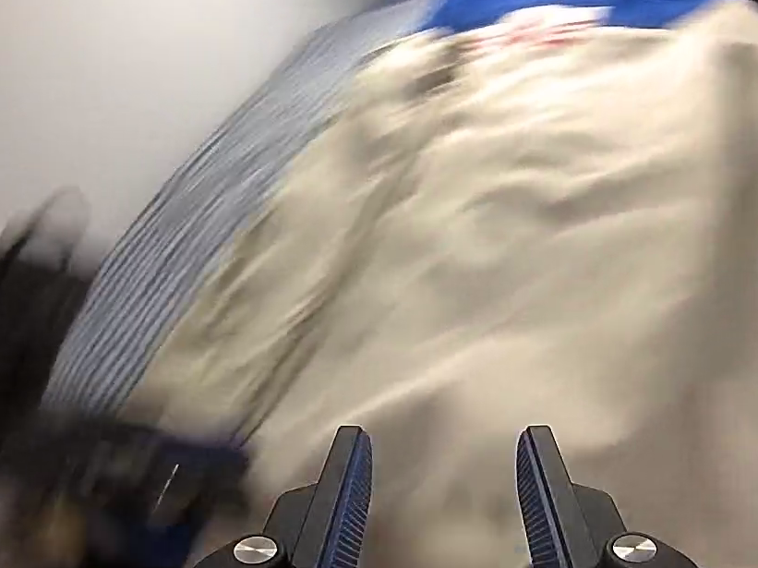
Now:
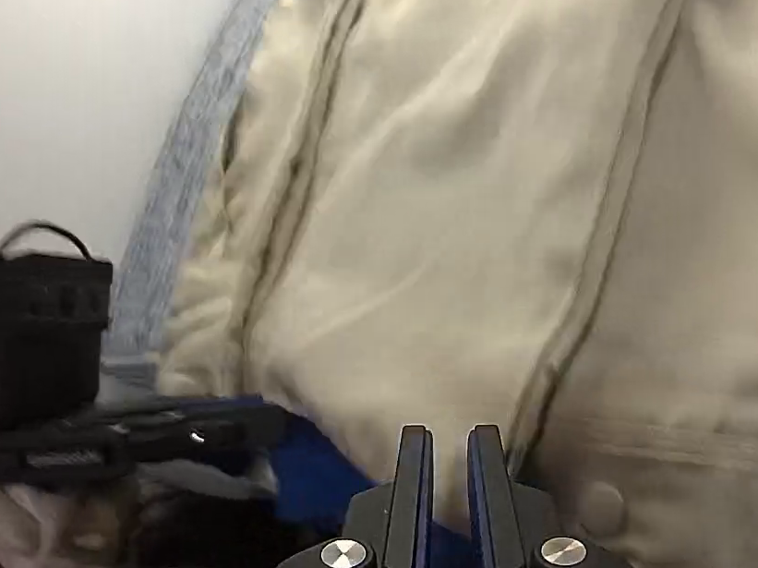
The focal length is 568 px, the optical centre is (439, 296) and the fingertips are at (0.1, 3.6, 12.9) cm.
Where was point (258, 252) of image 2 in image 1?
[255, 381]
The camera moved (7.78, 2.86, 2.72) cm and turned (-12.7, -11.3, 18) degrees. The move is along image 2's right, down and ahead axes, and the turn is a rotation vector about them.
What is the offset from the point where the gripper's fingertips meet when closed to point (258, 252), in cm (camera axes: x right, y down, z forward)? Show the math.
Match in image 1: (255, 381)
Lens distortion: small
With the camera's turn undone = (255, 381) rotated by (12.7, 11.3, -18) degrees = (387, 288)
Shift in x = 387 - 258 = 129 px
Pixels from centre = 387 - 439 = -52 px
Depth = (focal length * move right - pixels from centre * move ahead) / shift = (568 * 7.78 - (-52) * 2.72) / 129 = (4419.04 - (-141.44)) / 129 = 4560.48 / 129 = 35.4 cm
Right of the camera ~ -11.7 cm
Down from the camera ~ -2.8 cm
From the fingertips = (right, down, depth) - fingertips = (-11.7, -2.8, 35.4) - (0.1, 3.6, 12.9) = (-11.8, -6.4, 22.5) cm
Between the fingers? no
